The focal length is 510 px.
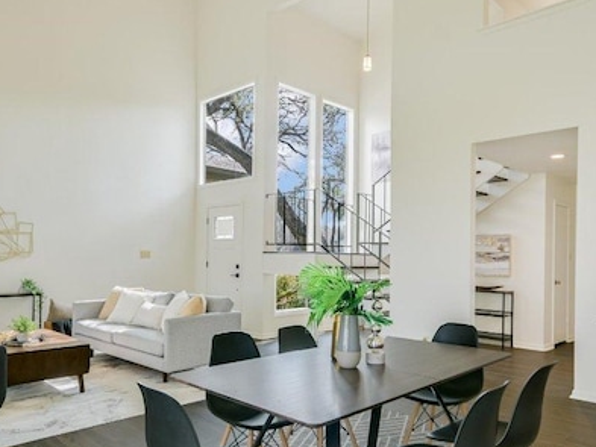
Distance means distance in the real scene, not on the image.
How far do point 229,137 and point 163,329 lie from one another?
13.7 feet

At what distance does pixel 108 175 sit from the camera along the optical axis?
25.6 ft

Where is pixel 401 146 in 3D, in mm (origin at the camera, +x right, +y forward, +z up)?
(1191, 5922, 881)

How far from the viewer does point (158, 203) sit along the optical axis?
836 centimetres

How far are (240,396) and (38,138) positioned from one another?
6.45 metres

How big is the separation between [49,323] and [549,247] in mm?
6919

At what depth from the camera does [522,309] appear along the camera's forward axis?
7.04 metres

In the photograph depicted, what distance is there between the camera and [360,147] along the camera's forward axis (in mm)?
9726

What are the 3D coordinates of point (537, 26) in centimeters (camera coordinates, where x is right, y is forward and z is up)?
(227, 490, 185)

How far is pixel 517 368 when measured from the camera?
5663 millimetres

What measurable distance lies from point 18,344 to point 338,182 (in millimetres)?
6087

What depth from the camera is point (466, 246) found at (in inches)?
208

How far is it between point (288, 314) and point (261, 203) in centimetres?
183

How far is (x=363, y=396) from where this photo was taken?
2.00 meters

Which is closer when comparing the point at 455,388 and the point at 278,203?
the point at 455,388

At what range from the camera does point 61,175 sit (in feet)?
24.1

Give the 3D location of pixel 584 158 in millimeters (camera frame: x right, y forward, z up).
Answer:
(2554, 4529, 575)

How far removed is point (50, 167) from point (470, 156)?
5585 millimetres

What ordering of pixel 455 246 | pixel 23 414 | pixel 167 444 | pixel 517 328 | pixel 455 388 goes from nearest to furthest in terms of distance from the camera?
pixel 167 444
pixel 455 388
pixel 23 414
pixel 455 246
pixel 517 328

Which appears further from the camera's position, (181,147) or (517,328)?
(181,147)

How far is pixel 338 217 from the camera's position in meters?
9.23

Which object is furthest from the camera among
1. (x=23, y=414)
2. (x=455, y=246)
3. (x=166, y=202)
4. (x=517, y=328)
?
(x=166, y=202)

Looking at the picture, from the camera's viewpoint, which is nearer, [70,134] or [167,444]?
[167,444]
